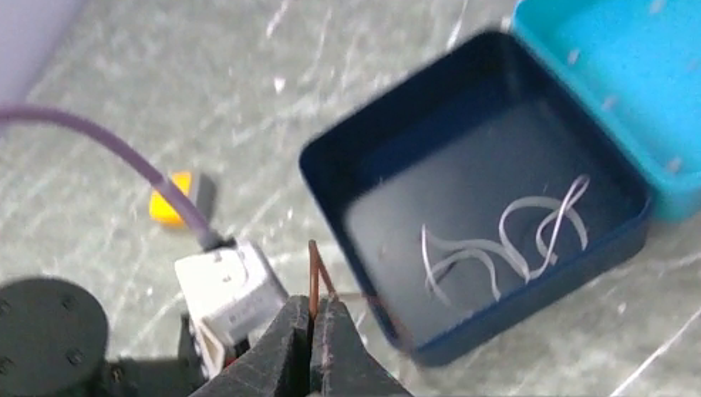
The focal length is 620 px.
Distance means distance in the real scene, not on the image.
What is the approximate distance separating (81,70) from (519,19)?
487mm

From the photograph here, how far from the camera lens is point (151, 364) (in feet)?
1.116

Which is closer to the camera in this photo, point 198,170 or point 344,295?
point 344,295

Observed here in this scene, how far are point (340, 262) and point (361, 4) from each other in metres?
0.254

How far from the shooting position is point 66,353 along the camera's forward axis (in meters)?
0.256

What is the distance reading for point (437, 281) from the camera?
0.446 metres

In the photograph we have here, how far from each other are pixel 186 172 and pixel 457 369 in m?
0.311

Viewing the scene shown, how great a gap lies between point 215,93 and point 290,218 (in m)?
0.172

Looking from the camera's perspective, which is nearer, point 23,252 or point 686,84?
point 686,84

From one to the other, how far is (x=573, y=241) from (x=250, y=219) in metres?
0.261

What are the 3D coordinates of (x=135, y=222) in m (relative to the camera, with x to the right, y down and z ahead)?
(-0.201, 0.023, 0.574)

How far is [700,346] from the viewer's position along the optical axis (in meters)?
0.371

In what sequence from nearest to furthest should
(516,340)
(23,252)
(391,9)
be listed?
(516,340) → (391,9) → (23,252)

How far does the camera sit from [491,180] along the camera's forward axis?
46.4cm

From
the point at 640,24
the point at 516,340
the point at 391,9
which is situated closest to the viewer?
the point at 516,340

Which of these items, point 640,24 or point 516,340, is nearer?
point 516,340

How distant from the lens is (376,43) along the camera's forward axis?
1.840 ft

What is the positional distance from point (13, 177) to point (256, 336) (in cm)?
48.4

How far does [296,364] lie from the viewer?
10.2 cm

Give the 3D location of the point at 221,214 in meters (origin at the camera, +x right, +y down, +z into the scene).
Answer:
(-0.114, 0.014, 0.542)

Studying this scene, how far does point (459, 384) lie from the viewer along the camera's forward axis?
41.0 centimetres

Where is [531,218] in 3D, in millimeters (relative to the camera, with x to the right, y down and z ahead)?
(128, 15, 440)

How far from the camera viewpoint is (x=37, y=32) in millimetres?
726
